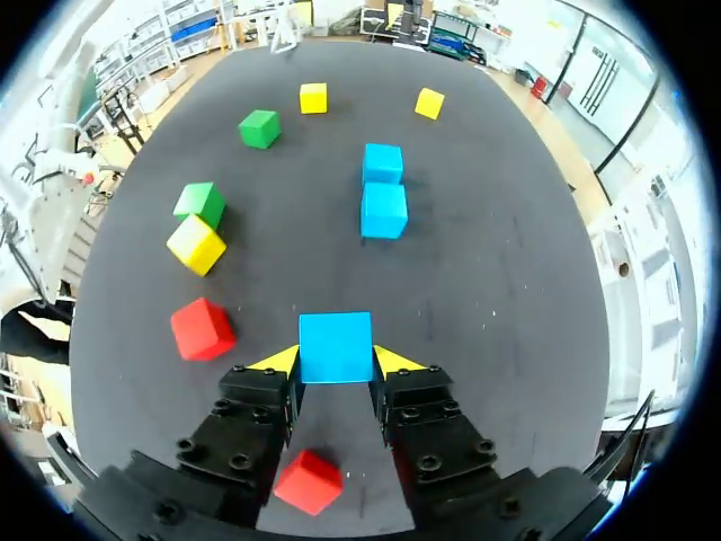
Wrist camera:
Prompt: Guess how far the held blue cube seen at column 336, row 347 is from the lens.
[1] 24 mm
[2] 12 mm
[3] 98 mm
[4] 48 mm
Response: 3

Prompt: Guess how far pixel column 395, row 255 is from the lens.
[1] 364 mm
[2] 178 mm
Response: 2

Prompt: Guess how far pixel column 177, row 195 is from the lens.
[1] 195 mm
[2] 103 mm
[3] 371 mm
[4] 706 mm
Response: 1

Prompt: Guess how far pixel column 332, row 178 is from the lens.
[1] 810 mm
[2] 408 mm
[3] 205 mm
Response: 3

